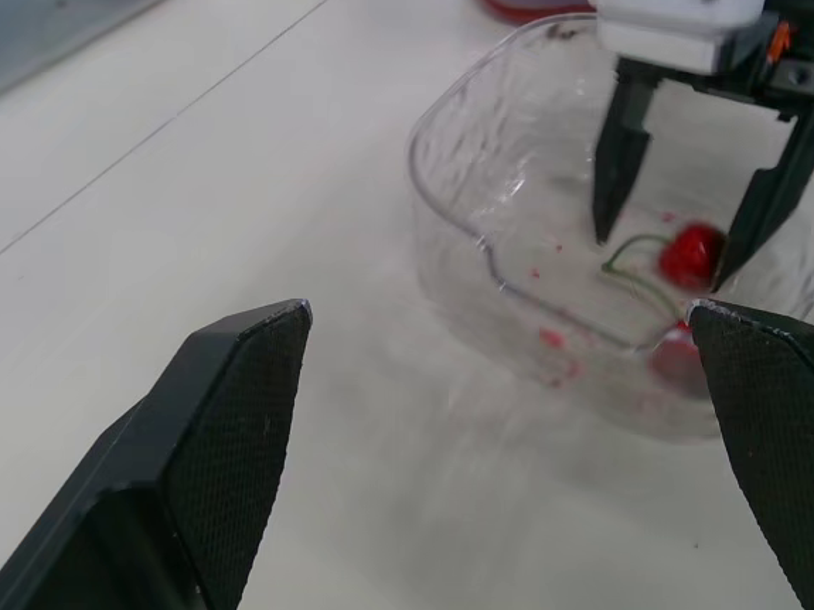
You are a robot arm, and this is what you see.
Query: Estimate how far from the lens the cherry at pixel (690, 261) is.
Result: ~22.7 centimeters
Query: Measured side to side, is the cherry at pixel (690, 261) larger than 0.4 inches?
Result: yes
